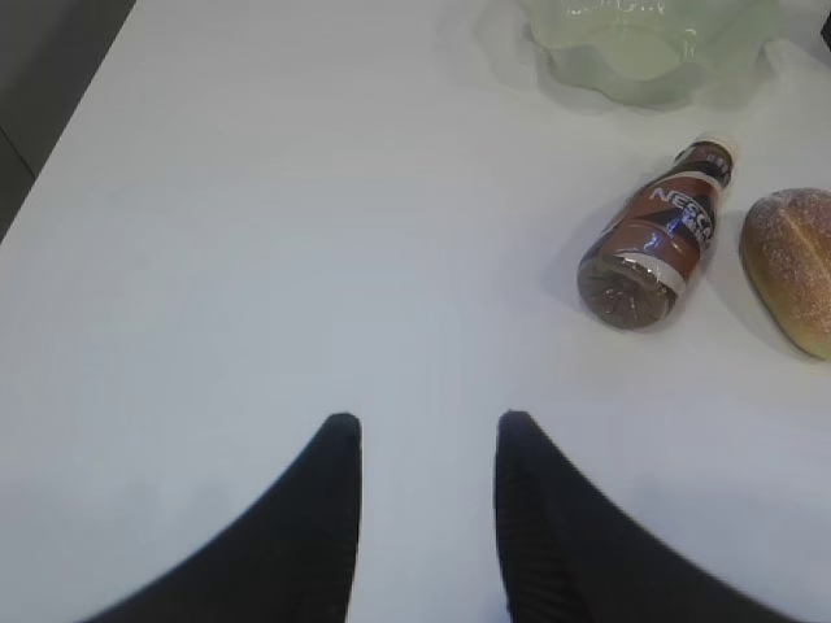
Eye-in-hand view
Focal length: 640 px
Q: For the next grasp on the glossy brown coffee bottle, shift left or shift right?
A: right
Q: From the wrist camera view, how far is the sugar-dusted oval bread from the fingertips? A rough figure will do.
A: 325 mm
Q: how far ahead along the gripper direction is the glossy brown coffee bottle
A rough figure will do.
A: 253 mm
